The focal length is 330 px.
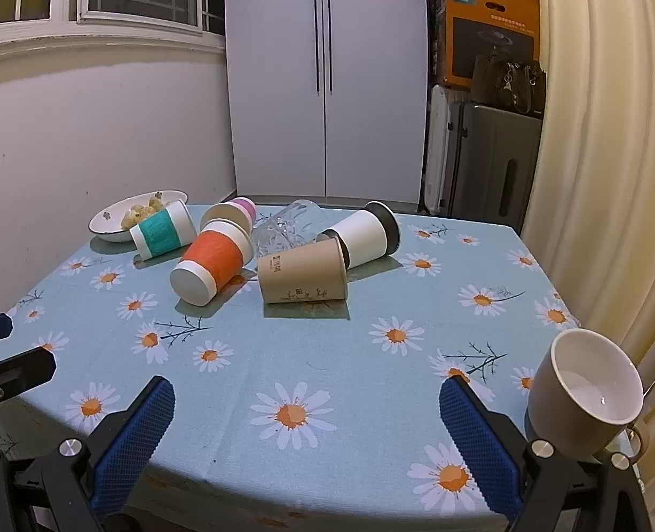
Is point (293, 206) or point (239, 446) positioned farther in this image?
point (293, 206)

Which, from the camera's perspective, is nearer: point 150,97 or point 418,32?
point 150,97

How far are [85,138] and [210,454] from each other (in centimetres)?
93.7

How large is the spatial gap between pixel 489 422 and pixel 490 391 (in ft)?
0.695

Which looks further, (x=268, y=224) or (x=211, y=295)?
(x=268, y=224)

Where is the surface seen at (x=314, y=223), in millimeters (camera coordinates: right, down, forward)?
(-17, -54, 416)

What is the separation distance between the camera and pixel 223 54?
1.420 m

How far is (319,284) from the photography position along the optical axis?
1.077 feet

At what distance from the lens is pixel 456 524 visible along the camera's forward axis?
159 millimetres

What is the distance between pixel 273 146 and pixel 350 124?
0.420m

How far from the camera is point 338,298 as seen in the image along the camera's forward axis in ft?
1.124

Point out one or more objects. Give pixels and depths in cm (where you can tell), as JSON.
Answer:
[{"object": "beige mug", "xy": [586, 400]}, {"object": "clear glass", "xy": [287, 229]}, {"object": "orange-banded cup", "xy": [211, 269], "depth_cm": 33.8}, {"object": "pink-striped cup", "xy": [230, 213]}, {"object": "brown paper cup", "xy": [304, 277], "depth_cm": 32.7}, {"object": "teal-banded cup", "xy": [162, 229], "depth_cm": 42.7}]

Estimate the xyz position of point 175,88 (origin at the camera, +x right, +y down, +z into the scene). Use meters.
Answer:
(-0.601, -0.742, 1.099)

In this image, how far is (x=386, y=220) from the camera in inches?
16.02

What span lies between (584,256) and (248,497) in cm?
116.5

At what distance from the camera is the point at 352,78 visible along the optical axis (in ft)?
4.610

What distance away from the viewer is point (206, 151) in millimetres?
1433

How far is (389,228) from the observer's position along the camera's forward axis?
40.8 centimetres
